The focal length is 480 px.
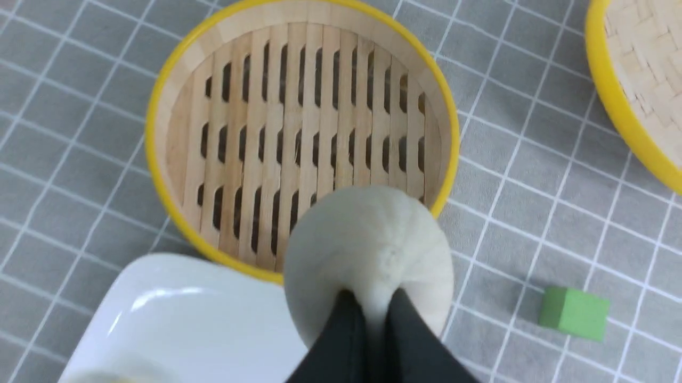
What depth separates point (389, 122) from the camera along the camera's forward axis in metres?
0.367

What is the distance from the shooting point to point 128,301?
1.125 ft

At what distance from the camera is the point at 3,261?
1.123 ft

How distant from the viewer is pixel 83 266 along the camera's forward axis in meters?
0.347

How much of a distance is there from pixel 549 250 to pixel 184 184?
288 millimetres

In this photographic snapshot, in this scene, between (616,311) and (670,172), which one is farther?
(616,311)

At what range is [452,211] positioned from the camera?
1.265 feet

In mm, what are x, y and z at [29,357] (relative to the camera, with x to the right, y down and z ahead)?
(-215, 112, 334)

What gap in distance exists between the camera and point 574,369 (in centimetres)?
37.7

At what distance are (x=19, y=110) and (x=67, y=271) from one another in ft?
0.417

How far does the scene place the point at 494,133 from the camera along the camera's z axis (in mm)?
398

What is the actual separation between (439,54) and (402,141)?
91 millimetres

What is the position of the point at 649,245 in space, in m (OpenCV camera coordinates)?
(0.252, 0.041, 0.396)

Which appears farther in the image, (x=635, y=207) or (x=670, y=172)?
(x=635, y=207)

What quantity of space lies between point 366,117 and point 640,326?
0.903 feet

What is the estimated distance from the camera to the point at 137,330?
0.343 metres
